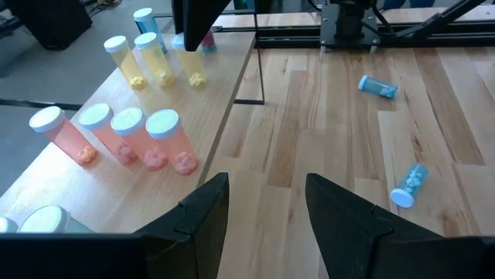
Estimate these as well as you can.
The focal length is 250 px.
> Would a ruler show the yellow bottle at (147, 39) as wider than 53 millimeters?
no
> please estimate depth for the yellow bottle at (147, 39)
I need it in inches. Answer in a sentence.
The camera sees the yellow bottle at (147, 39) at a depth of 11.2 inches.
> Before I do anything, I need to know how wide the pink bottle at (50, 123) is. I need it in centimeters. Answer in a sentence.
Width-wise, the pink bottle at (50, 123) comes in at 2.3 centimeters.
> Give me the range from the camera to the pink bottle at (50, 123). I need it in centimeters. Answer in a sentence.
From the lens, the pink bottle at (50, 123) is about 21.3 centimeters away.
